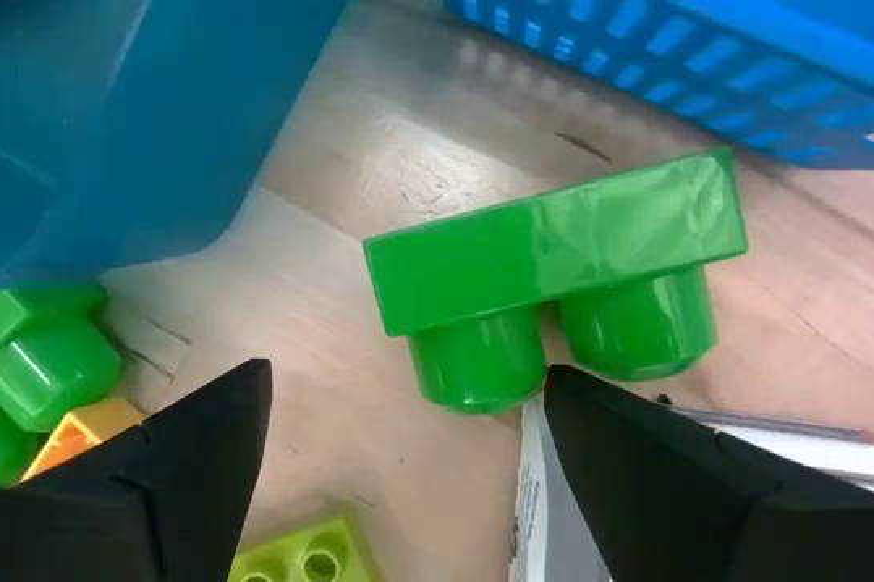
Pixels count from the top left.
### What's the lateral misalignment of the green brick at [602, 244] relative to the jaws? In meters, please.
0.03 meters to the right.

